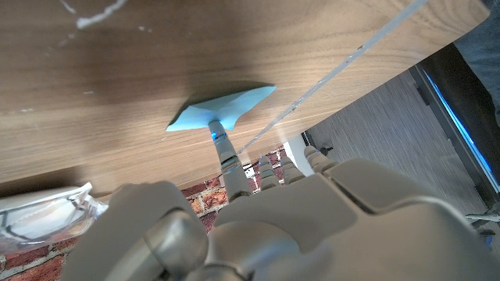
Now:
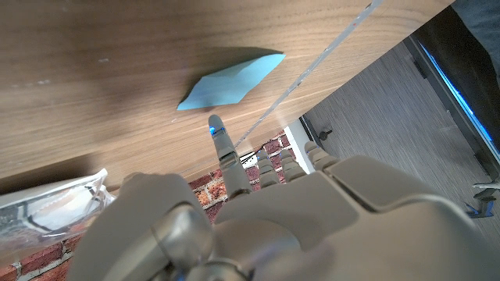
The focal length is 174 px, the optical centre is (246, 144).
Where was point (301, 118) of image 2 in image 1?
[303, 133]
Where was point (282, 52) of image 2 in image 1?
[273, 84]
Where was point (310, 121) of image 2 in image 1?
[311, 136]
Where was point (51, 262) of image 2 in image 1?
[35, 259]
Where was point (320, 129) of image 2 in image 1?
[321, 145]
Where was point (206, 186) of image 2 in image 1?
[200, 195]
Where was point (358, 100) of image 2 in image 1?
[360, 120]
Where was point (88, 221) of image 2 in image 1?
[71, 230]
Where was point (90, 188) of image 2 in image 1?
[72, 200]
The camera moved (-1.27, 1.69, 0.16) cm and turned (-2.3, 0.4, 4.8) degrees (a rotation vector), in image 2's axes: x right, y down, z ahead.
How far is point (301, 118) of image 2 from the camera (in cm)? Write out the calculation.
Same point in image 1: (303, 133)
Lens distortion: small
Without the rotation = (303, 133) rotated by (2.3, -0.4, -4.8) degrees = (300, 121)
Disparity in y = 121 - 118 = 3 px, too small to triangulate
Estimated depth ≈ 189.1 cm
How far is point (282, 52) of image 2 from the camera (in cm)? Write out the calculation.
Same point in image 1: (273, 84)
Lens distortion: small, but non-square pixels can throw off triangulation
Estimated depth ≈ 15.4 cm
